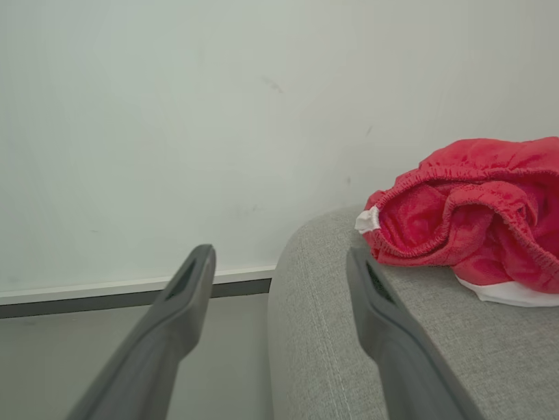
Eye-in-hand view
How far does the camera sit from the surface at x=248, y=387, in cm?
Approx. 54.5 cm.
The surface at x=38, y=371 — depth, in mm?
Approx. 582 mm.
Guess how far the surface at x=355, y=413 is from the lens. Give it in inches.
Approx. 7.4 in.
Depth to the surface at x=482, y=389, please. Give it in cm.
Approx. 17.1 cm.
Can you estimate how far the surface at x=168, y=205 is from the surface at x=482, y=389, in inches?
Approx. 21.7 in.
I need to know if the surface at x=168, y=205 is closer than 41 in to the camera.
Yes.
